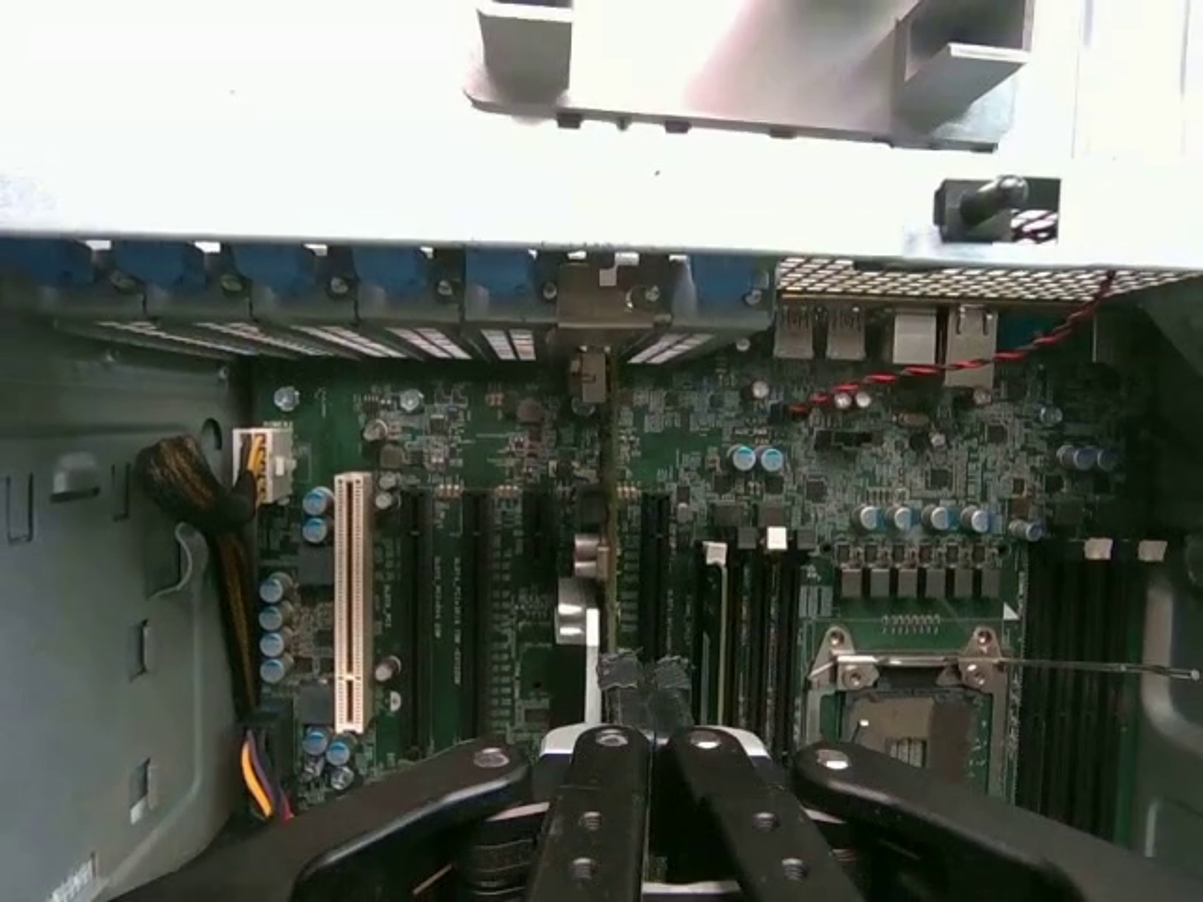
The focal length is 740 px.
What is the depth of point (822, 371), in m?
0.26
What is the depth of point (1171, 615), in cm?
26.9
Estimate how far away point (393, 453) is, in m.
0.25
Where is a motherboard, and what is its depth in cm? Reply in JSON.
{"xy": [796, 568], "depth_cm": 26.2}
